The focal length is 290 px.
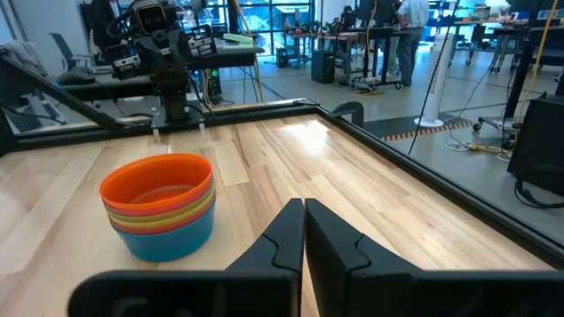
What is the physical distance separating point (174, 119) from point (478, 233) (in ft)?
2.081

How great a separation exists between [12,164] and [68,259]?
1.209ft

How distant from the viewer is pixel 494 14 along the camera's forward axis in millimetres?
3916

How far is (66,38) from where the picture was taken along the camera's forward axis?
13.125ft

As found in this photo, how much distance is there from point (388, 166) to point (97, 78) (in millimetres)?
1048

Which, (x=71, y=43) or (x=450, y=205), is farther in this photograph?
(x=71, y=43)

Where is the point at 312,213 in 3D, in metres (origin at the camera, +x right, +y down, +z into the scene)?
(0.010, 0.017, 0.091)

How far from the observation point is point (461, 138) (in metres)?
2.875

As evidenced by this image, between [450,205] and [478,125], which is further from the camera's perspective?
[478,125]

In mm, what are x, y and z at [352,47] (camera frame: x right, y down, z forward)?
(1105, -1750, 4527)

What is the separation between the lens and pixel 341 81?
4693mm

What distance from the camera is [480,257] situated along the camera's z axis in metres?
0.309

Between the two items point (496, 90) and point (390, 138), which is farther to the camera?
point (496, 90)

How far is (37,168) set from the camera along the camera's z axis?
522 mm

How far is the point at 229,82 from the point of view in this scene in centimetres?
406.3

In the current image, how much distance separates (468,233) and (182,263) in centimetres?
33.4

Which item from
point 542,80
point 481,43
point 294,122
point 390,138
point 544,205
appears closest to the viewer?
point 294,122

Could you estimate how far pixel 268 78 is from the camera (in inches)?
196.83

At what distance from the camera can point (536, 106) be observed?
1970 millimetres

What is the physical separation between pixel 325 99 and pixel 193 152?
3.422 meters

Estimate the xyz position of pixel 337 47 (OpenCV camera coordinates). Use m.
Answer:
(0.890, -1.768, 4.576)

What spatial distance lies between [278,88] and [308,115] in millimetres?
3739

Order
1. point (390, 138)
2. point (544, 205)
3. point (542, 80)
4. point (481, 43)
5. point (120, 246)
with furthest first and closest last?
point (481, 43), point (542, 80), point (390, 138), point (544, 205), point (120, 246)
